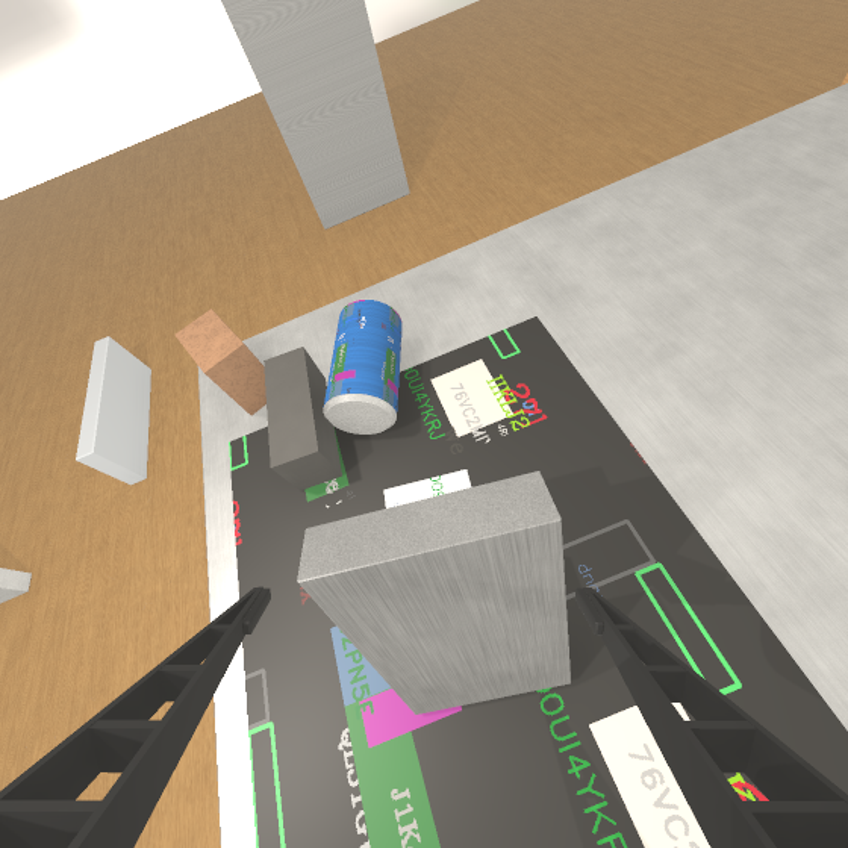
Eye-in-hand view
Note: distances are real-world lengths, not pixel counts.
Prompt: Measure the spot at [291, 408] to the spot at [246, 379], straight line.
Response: ~8.4 cm.

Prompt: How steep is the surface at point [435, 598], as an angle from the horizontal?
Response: ~71°.

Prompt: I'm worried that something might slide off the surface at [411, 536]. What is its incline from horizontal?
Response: ~19°.

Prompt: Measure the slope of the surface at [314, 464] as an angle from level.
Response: ~90°.

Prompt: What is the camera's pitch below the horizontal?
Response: ~57°.

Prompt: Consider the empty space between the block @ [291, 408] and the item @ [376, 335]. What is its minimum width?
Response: ~0.5 cm.

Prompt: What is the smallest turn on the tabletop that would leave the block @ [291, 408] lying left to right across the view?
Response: ~74°.

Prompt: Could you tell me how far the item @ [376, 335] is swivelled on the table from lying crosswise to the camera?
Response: ~89°.

